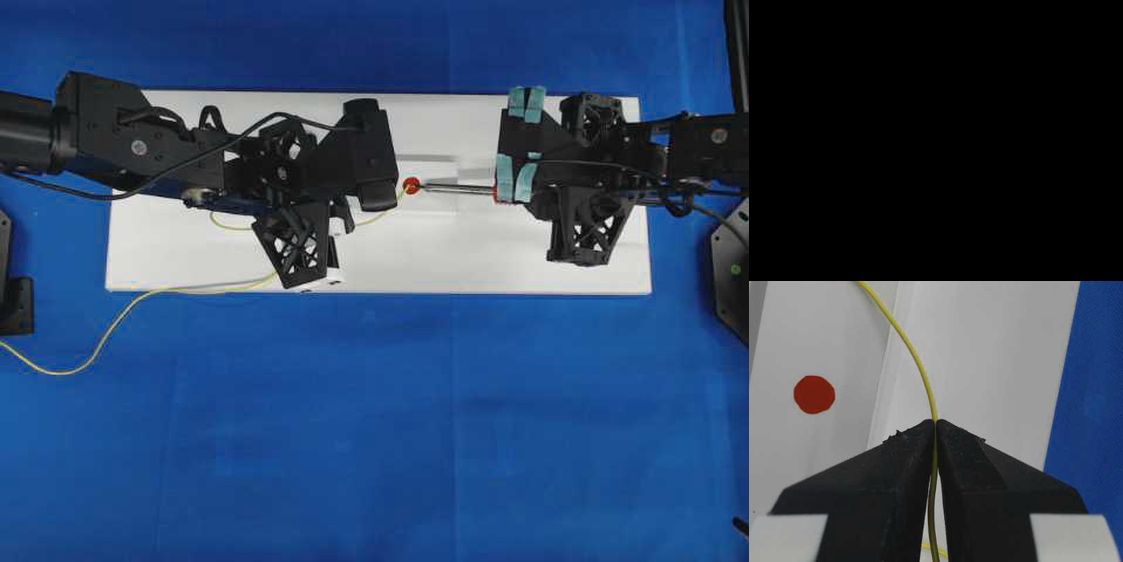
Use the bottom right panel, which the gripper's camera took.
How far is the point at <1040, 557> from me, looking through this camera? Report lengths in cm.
Roughly 6.3 cm.
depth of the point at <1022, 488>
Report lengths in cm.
Roughly 7.9 cm.
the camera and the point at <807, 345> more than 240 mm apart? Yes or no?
No.
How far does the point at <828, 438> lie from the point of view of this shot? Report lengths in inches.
Roughly 7.3 in.
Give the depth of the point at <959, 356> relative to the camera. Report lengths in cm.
Roughly 20.8 cm.
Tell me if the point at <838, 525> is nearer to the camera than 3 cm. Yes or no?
No.
